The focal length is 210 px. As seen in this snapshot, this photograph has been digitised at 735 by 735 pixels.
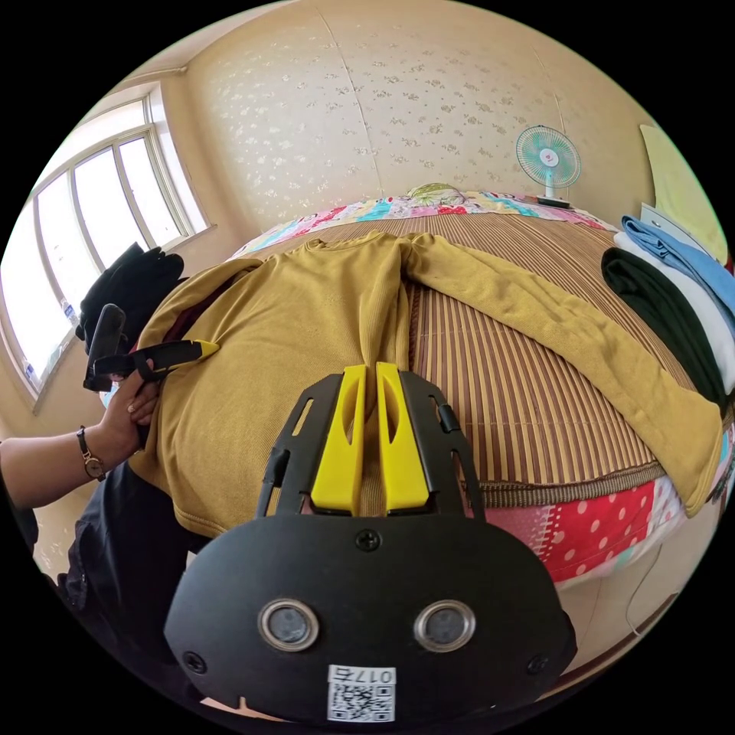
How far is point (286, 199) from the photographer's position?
4.278 feet

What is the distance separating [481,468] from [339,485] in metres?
0.09

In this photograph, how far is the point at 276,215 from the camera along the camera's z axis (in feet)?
4.64

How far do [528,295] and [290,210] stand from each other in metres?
1.91

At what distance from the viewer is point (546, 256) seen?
285mm

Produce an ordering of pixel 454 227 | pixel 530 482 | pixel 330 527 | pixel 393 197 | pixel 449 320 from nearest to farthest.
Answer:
pixel 330 527 < pixel 530 482 < pixel 449 320 < pixel 454 227 < pixel 393 197

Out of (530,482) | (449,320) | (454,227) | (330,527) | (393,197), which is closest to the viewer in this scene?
(330,527)

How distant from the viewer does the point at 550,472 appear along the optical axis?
3.70 inches

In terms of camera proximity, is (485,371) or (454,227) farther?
(454,227)

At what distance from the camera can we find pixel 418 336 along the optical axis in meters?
0.20

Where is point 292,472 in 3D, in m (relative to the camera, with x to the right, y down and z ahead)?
(-0.026, 0.033, 0.067)

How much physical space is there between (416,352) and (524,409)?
0.10 meters

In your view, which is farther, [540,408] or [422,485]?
[540,408]

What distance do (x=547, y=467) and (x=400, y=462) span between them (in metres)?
0.10

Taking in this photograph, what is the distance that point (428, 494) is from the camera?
2.40 inches

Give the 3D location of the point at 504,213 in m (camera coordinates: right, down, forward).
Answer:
(0.482, -0.577, 0.546)

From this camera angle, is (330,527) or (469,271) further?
(469,271)

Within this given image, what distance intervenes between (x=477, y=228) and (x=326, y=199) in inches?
55.27

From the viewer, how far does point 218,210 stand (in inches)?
50.54

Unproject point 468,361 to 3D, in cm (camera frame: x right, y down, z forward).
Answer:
(8.2, -1.2, 16.7)

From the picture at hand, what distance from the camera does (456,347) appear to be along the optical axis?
0.18 meters

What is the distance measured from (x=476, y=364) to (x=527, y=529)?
0.410ft

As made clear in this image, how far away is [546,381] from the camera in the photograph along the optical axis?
5.30 inches
